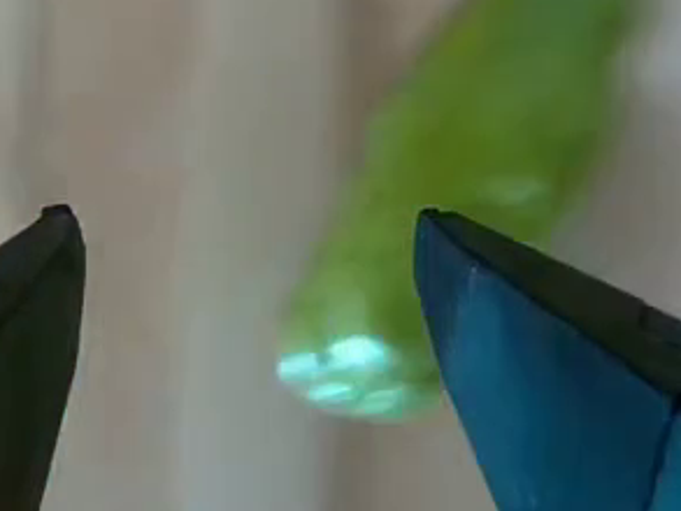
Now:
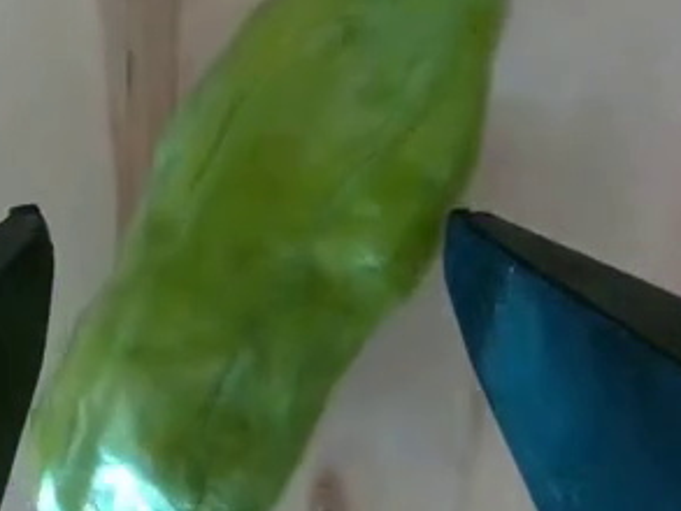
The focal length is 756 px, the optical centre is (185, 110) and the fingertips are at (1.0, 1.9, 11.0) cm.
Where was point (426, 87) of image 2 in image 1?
[566, 76]
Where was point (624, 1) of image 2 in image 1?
out of view
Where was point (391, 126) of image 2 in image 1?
[537, 104]
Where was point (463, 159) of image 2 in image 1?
[596, 129]
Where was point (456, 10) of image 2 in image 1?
[594, 16]
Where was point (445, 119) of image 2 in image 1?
[580, 99]
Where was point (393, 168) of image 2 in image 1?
[548, 137]
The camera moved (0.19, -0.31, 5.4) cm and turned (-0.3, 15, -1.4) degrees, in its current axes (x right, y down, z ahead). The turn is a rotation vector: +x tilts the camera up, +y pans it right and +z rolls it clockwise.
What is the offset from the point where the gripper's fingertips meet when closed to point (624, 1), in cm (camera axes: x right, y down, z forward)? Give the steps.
In image 1: out of view, so can't triangulate
Depth ≈ 13.9 cm
Right of the camera = (x − centre x) × depth / focal length = (624 − 185) × 13.9 / 756 = 8.1 cm
Down from the camera = (y − centre y) × depth / focal length = (1 − 110) × 13.9 / 756 = -2.0 cm
From the fingertips = (right, down, depth) − fingertips = (8.1, -2.0, 13.9) − (1.0, 1.9, 11.0) = (7.1, -3.9, 2.9) cm
Would closing now pinch that exact spot? no
